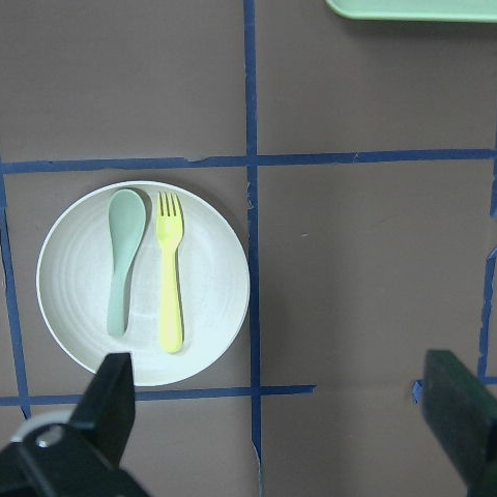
(1) Right or left: which direction should I push the fork located at (x=168, y=217) to widen its gap from the photo's centre line?
Solution: left
(2) After flipping this image so top swaps with bottom, is the grey-green spoon located at (x=126, y=214) on the right or left?
Solution: left
(3) Which image direction, right or left, takes a centred tool away from the white plate located at (x=74, y=271)?
Solution: right
(4) If the camera had to face the fork located at (x=168, y=217) squarely, which way would it rotate, right or left?
Solution: left
